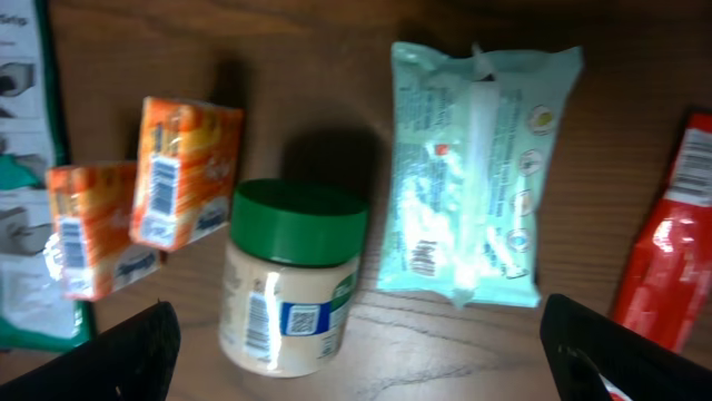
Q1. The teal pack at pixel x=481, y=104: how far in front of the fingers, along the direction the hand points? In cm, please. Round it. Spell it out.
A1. Nine centimetres.

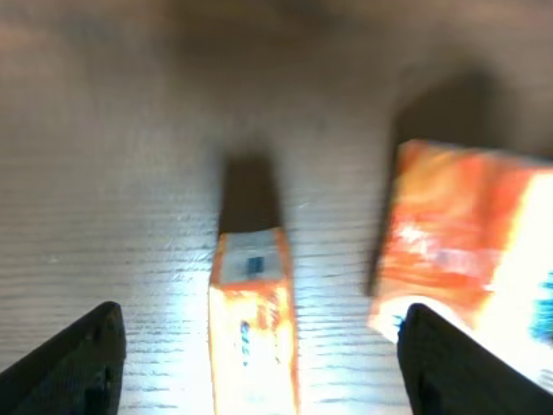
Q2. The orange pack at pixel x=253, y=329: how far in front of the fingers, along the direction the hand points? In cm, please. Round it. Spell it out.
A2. Two centimetres.

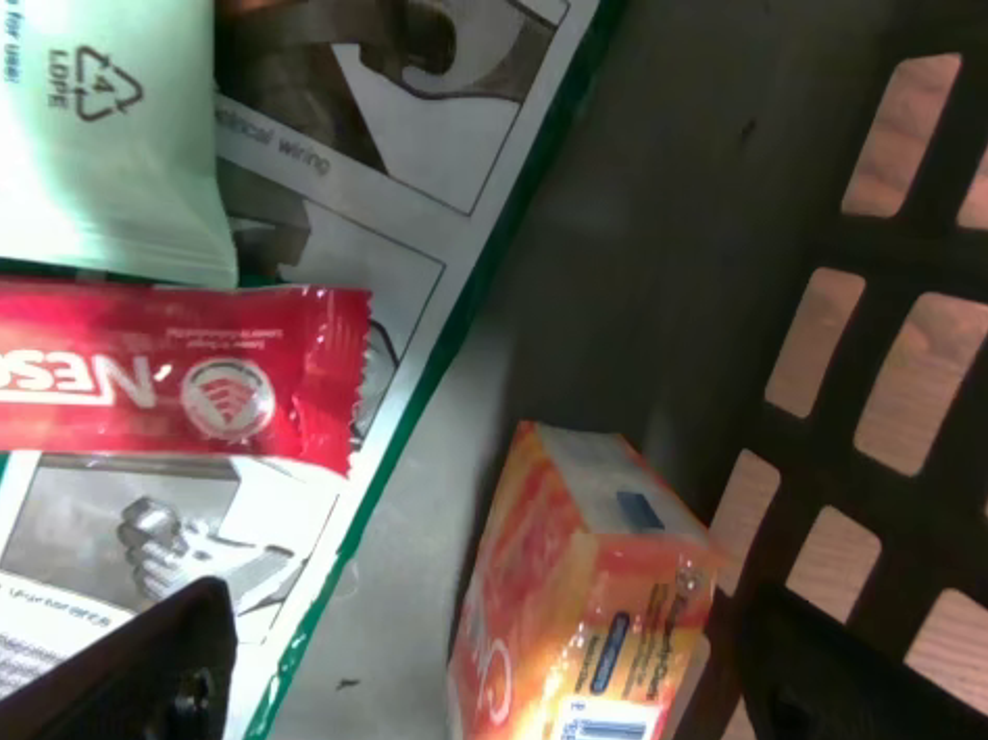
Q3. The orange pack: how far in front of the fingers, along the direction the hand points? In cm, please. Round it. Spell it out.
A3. One centimetre.

